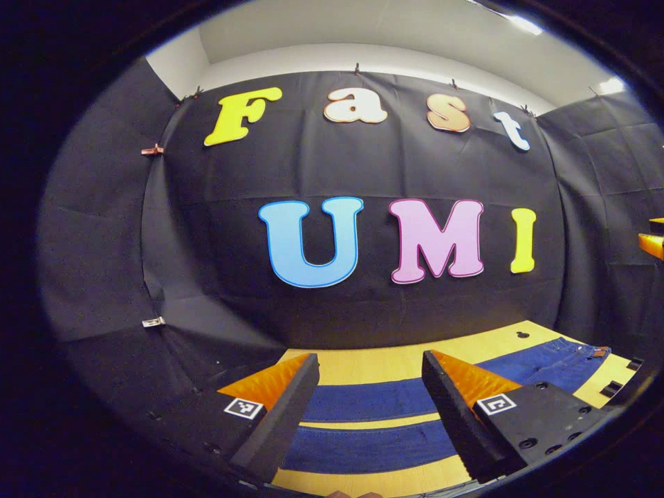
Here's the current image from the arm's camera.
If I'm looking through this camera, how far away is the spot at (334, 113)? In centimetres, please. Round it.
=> About 61 centimetres from the camera.
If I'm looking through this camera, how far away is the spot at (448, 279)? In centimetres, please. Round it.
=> About 62 centimetres from the camera.
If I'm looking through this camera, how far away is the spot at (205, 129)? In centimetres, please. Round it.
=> About 66 centimetres from the camera.
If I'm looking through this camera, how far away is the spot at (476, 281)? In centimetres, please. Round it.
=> About 61 centimetres from the camera.
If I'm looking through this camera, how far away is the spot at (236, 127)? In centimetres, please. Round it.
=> About 63 centimetres from the camera.
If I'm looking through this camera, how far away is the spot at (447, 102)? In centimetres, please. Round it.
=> About 58 centimetres from the camera.
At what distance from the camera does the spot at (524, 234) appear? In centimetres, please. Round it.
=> Roughly 57 centimetres.
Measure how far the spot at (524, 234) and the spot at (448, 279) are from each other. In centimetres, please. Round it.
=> ~37 centimetres
